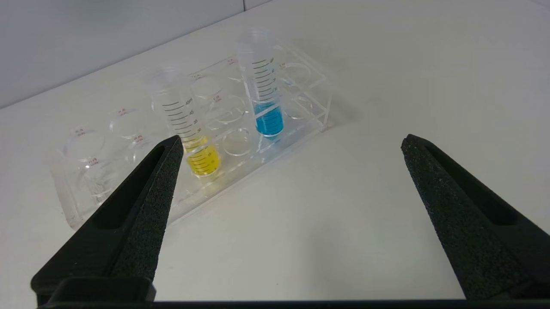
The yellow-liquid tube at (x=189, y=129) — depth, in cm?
21
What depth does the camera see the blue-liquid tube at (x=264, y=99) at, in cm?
24
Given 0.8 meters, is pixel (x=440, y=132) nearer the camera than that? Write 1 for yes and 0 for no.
1
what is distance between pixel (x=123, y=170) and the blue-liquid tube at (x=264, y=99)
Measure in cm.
17
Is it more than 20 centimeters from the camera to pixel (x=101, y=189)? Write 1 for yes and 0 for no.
1
